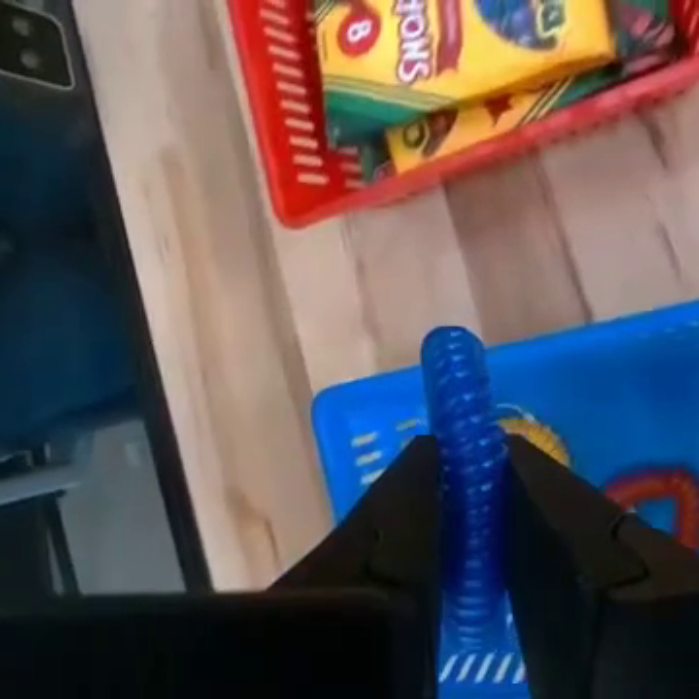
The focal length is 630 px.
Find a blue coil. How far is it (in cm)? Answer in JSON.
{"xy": [466, 430], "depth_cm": 9.9}
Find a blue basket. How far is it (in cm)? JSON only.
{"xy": [686, 385], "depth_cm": 21.6}
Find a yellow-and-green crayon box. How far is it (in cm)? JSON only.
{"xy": [418, 57], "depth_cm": 20.9}
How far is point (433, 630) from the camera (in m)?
0.074
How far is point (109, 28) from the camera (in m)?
0.333
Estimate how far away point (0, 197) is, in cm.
74.2
